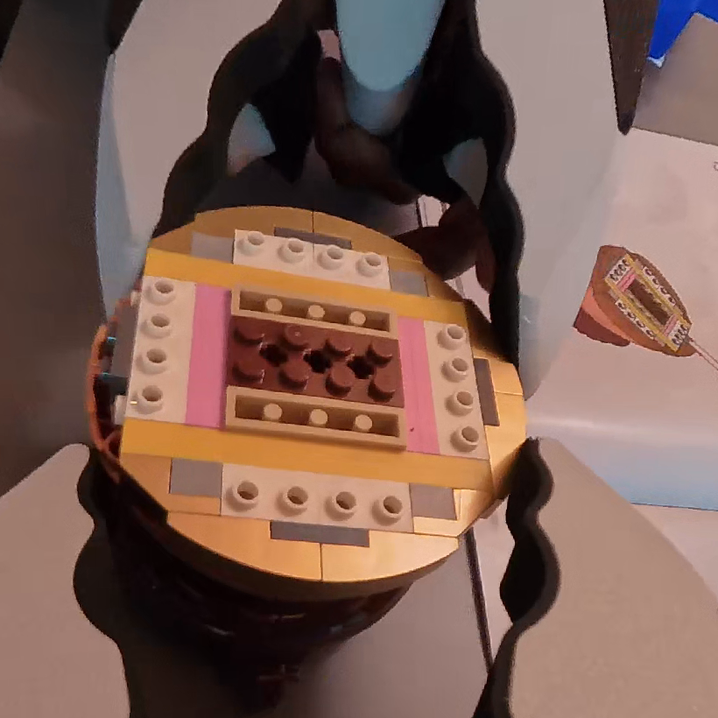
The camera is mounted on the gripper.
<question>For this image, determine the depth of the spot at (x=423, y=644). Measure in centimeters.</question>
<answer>roughly 16.7 centimeters</answer>
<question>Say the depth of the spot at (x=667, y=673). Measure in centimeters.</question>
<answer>roughly 7.5 centimeters</answer>
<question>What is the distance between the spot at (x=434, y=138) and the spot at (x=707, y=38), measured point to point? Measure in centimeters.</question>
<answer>roughly 30.3 centimeters</answer>
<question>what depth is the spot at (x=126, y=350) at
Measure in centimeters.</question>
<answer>roughly 12.4 centimeters</answer>
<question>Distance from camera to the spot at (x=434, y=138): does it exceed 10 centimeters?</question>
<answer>yes</answer>
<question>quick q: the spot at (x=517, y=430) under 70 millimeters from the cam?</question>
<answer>no</answer>
